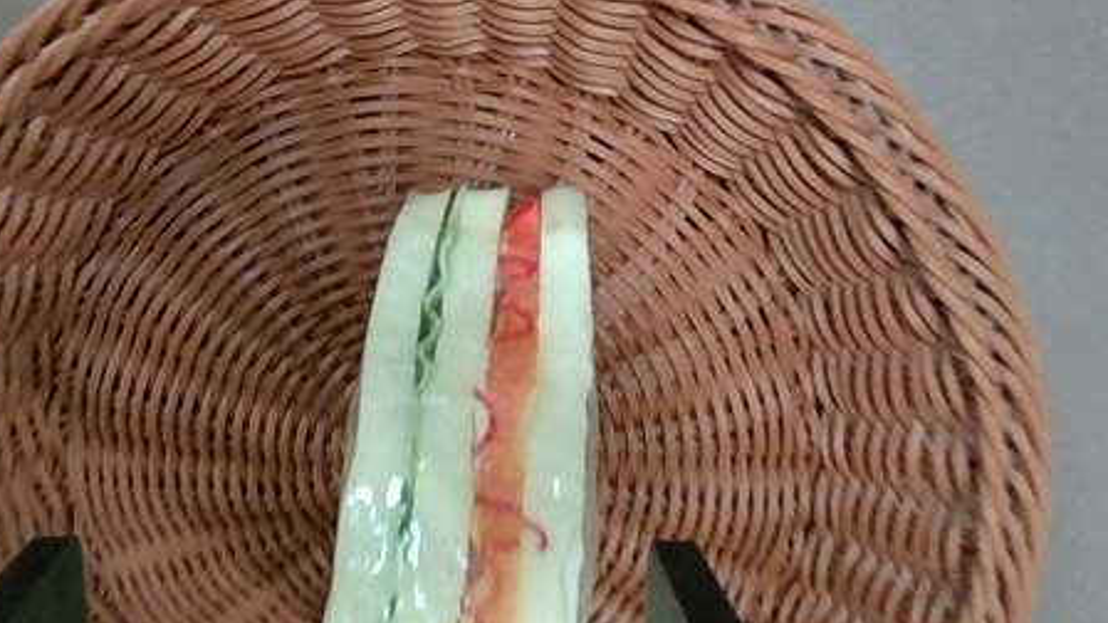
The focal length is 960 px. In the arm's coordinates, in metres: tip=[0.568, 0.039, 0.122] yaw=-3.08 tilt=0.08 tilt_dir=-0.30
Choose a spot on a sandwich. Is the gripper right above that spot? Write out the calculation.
Sandwich: at (473, 458)
Going straight down, the gripper lands at: (395, 481)
Offset right in the picture ≈ 0.016 m
Offset up in the picture ≈ 0.005 m
Picture right, in the arm's axes = (cos(yaw), sin(yaw)) = (cos(-3.08), sin(-3.08)) = (-0.998, -0.062)
Picture up, in the arm's axes = (-sin(yaw), cos(yaw)) = (0.062, -0.998)
Move = offset right × picture right + offset up × picture up = 0.016 × (-0.998, -0.062) + 0.005 × (0.062, -0.998) = (-0.016, -0.006) m
Target = tip + move = (0.568, 0.039) + (-0.016, -0.006) = (0.552, 0.033) m
Distance to move = √((-0.016)² + (-0.006)²) = 0.017 m
Lined up (within 0.02 m)? 0.017 < 0.02, so yes
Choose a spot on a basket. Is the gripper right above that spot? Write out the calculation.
Basket: at (144, 112)
Going straight down, the gripper lands at: (395, 481)
Offset right in the picture ≈ -0.070 m
Offset up in the picture ≈ 0.075 m
Picture right, in the arm's axes = (cos(yaw), sin(yaw)) = (cos(-3.08), sin(-3.08)) = (-0.998, -0.062)
Picture up, in the arm's axes = (-sin(yaw), cos(yaw)) = (0.062, -0.998)
Move = offset right × picture right + offset up × picture up = -0.070 × (-0.998, -0.062) + 0.075 × (0.062, -0.998) = (0.075, -0.071) m
Target = tip + move = (0.568, 0.039) + (0.075, -0.071) = (0.643, -0.032) m
Distance to move = √(0.075² + (-0.071)²) = 0.103 m
Lined up (within 0.02 m)? 0.103 ≥ 0.02, so no
